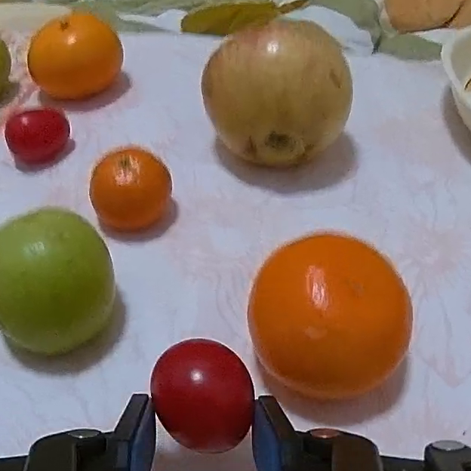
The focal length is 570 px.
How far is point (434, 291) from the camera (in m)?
0.23
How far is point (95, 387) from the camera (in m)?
0.20
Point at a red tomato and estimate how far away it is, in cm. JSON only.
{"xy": [201, 391], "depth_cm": 13.4}
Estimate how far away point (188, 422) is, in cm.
13.5
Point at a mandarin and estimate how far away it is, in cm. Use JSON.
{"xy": [327, 312], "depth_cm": 17.4}
